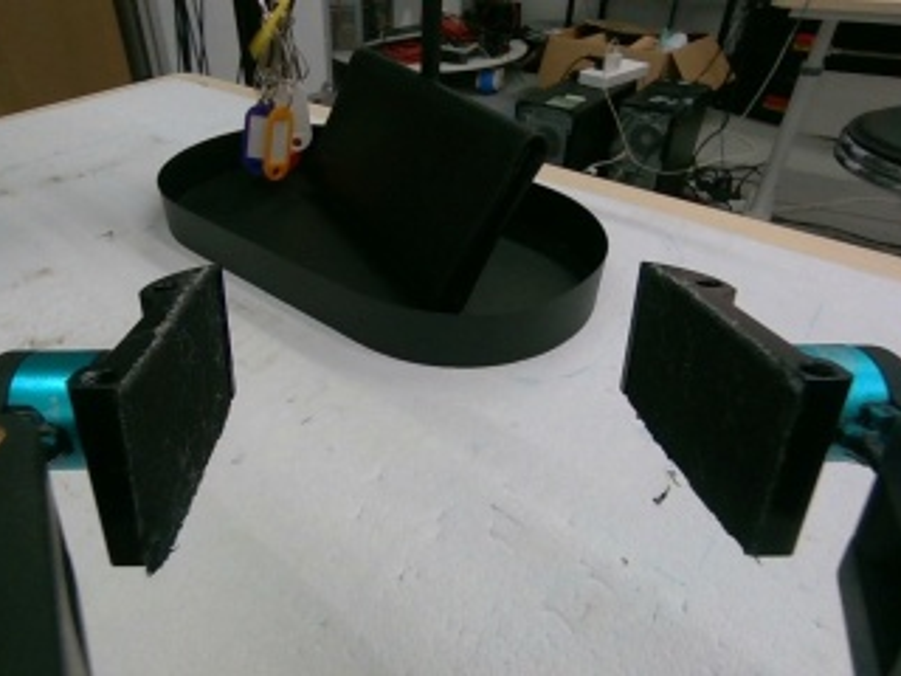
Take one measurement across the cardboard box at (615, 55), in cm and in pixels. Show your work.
Physical size: about 65.4 cm
Edge pixels: (545, 54), (725, 57)
Size in the image = sqrt((725 - 545)^2 + (57 - 54)^2) = 180 px
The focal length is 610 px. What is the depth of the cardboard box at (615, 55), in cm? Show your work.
Depth = focal length * physical size / size in the image = 610 * 65.4 / 180 = 221.6 cm
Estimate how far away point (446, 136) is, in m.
0.306
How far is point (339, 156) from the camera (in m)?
0.389
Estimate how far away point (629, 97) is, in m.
1.621
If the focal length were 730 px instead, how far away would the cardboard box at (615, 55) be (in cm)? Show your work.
Depth = focal length * physical size / size in the image = 730 * 65.4 / 180 = 265.2 cm
